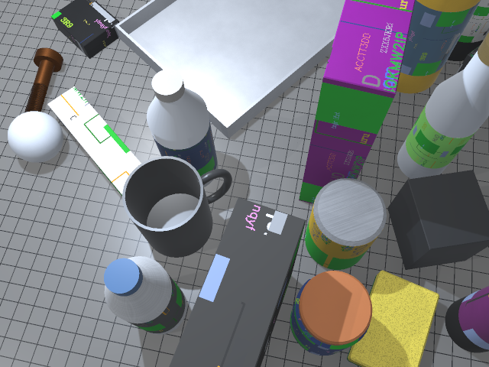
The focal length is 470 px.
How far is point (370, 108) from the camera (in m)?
0.380
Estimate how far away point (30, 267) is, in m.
0.575
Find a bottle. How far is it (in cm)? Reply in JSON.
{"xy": [144, 294], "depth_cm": 41.5}
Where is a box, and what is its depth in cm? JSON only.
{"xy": [87, 26], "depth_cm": 68.8}
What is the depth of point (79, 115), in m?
0.617
